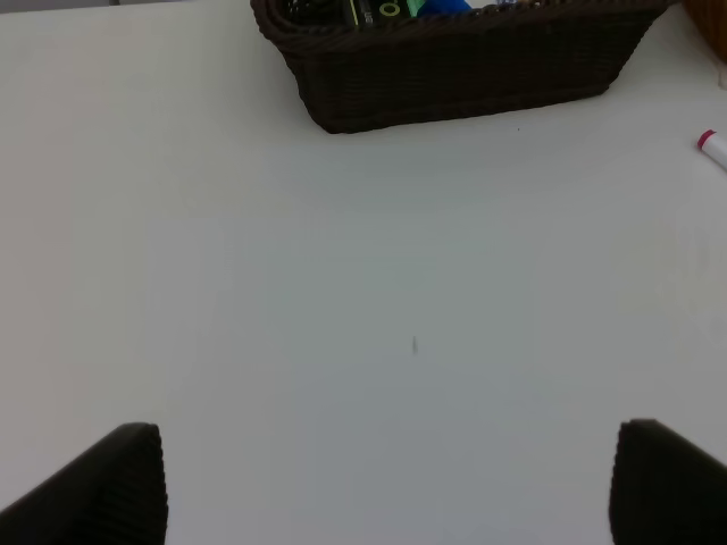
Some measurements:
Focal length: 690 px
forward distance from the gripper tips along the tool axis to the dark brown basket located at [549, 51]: 0.411 m
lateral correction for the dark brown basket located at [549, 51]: right
